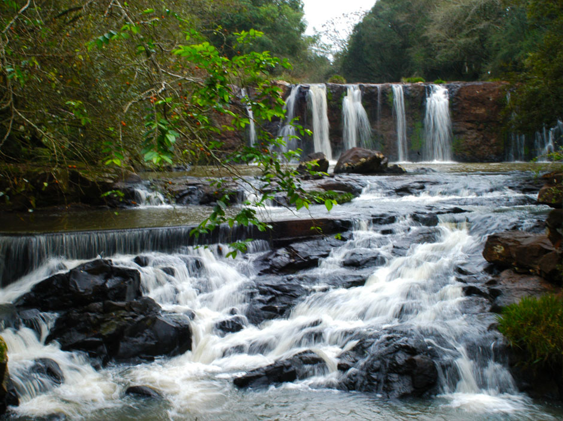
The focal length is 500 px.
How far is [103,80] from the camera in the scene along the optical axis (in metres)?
7.38

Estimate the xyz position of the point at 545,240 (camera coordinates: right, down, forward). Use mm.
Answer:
(3982, 446, 7543)

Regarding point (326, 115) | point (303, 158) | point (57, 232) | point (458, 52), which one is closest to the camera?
point (57, 232)

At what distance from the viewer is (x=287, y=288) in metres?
8.17

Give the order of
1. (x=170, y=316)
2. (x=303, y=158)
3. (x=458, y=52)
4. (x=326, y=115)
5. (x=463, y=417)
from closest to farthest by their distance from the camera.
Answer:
1. (x=463, y=417)
2. (x=170, y=316)
3. (x=303, y=158)
4. (x=326, y=115)
5. (x=458, y=52)

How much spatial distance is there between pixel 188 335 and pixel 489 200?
9.40m

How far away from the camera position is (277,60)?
154 inches

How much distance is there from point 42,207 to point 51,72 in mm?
6949

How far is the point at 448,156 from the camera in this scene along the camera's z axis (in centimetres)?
2495

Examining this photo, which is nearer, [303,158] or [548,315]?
[548,315]

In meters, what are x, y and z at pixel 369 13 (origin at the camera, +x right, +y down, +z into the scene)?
(7.06, -15.72, 40.03)

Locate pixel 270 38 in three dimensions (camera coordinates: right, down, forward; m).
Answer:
(-0.80, -12.32, 35.97)

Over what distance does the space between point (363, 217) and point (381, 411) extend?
19.4 feet

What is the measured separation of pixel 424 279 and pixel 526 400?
2.98 metres

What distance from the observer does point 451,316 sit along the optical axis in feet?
23.0

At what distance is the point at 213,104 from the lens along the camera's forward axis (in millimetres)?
3586

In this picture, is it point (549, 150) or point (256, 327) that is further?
point (549, 150)

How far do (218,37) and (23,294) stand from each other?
994 inches

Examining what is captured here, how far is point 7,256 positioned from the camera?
27.0ft

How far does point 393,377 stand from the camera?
567cm

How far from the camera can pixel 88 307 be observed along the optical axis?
23.0ft

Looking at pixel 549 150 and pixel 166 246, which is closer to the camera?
pixel 166 246

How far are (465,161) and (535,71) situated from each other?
31.9 ft
